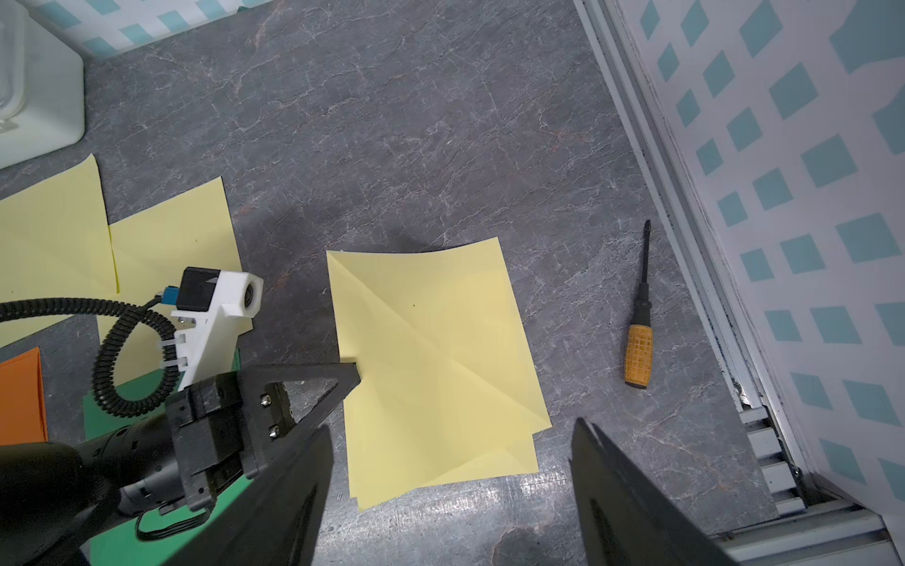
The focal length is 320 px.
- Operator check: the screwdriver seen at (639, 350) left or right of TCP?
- right
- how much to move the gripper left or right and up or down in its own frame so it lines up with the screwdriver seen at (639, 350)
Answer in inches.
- 7.3 inches right; 4.3 inches down
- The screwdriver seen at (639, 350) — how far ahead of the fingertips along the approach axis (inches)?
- 7.2 inches
